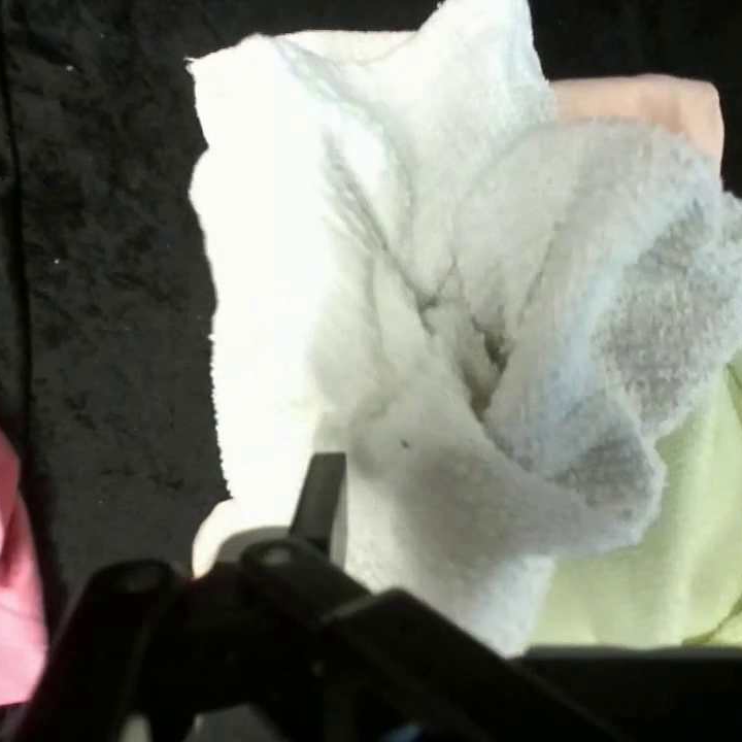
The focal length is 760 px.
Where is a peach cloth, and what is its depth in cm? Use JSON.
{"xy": [669, 101], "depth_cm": 28.2}
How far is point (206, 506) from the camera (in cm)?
34.0
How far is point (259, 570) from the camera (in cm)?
11.0
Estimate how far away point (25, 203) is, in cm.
30.8
